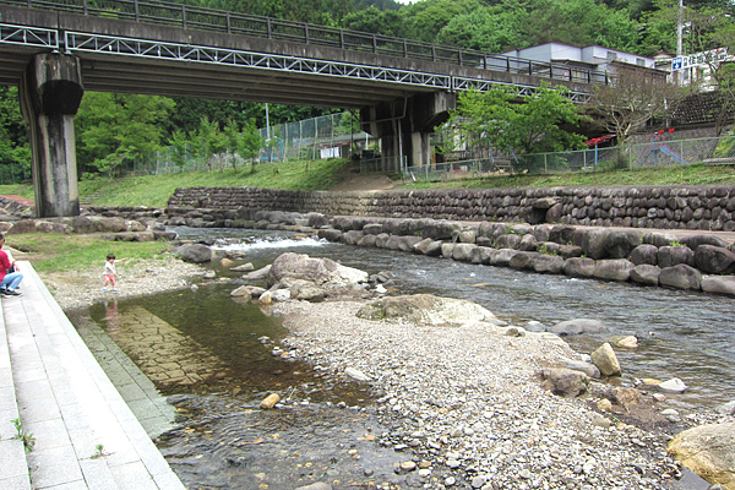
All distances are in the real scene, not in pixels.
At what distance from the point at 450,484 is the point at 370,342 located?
13.3 feet

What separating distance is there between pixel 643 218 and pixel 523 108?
32.1 feet

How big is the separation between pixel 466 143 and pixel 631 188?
19237mm

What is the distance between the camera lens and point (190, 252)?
19781 millimetres

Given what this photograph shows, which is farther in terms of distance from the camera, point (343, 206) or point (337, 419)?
point (343, 206)

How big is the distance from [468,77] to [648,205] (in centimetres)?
1946

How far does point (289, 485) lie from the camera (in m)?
4.86

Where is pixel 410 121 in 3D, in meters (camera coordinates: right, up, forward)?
(2.84, 8.05, 35.81)

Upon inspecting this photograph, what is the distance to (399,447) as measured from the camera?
17.9ft

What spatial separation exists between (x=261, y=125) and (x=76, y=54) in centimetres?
4723

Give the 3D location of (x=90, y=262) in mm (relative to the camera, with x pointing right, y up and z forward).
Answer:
(-8319, -533, 16422)

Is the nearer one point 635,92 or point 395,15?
point 635,92

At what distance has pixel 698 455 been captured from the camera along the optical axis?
193 inches

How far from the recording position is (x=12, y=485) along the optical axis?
129 inches

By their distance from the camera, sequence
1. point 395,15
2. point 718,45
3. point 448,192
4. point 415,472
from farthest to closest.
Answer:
point 395,15 → point 718,45 → point 448,192 → point 415,472

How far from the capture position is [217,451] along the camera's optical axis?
5.54m

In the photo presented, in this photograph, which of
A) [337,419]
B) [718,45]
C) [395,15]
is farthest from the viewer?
[395,15]

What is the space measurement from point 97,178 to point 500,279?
55605mm

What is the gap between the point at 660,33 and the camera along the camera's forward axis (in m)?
60.7

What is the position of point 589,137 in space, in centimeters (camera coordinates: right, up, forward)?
(1718, 828, 4231)

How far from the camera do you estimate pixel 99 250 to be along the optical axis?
18500 mm

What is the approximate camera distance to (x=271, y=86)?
31.4m

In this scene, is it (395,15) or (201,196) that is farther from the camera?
(395,15)
